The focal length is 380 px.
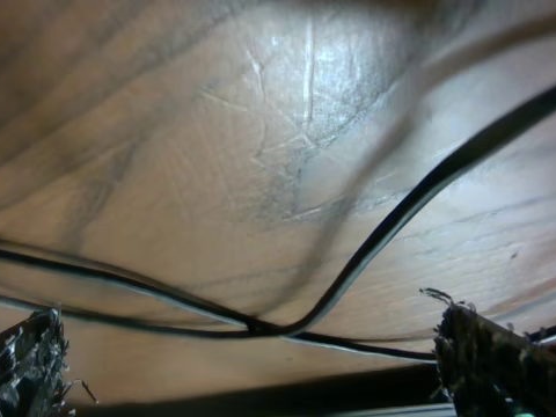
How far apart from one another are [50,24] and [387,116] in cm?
7.7

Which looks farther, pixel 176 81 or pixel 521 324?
pixel 521 324

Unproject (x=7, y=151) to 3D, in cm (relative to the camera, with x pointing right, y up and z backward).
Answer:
(-7.8, 1.6, -10.0)

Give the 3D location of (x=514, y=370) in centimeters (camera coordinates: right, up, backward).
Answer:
(4.2, -2.9, -7.0)

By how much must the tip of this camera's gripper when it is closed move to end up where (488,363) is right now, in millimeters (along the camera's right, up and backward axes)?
(49, 5, 20)

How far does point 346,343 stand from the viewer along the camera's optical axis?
197 mm

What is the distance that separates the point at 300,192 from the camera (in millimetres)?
112

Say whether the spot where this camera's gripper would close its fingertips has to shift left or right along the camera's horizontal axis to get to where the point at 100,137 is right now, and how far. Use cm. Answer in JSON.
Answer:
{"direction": "left", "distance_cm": 3.9}

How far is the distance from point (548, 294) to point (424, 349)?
0.07 meters

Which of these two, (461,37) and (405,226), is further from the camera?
(405,226)

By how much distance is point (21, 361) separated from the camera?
0.244 ft

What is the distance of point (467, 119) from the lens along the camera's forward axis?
9.2 cm

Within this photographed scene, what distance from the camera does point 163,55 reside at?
0.259ft

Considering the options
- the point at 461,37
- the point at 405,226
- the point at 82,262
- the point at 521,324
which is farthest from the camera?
the point at 521,324

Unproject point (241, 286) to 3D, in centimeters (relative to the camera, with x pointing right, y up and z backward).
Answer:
(-1.6, -3.3, -15.6)

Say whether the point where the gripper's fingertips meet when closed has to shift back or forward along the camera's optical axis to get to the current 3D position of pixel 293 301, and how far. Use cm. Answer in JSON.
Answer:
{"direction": "forward", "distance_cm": 7.0}

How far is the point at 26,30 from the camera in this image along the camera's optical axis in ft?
0.24

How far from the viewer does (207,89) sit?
86 millimetres

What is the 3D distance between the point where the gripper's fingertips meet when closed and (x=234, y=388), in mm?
200

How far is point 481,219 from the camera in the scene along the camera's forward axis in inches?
4.70

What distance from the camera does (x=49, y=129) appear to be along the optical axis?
94 mm

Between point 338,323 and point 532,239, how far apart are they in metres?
0.09

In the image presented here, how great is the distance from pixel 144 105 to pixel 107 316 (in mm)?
137

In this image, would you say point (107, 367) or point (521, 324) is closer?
point (521, 324)

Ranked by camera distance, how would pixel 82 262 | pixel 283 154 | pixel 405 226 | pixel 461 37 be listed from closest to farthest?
pixel 461 37 < pixel 283 154 < pixel 405 226 < pixel 82 262

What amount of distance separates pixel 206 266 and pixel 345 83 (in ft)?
0.29
